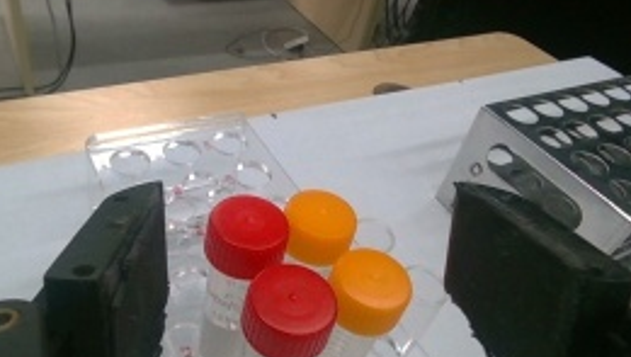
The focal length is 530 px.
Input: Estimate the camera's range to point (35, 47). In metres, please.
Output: 1.651 m
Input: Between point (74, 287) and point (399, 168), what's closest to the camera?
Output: Point (74, 287)
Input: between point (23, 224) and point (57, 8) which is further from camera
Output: Point (57, 8)
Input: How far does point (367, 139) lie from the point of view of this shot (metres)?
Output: 0.403 m
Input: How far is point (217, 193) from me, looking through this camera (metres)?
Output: 0.220 m
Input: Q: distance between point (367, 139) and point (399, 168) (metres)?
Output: 0.036 m
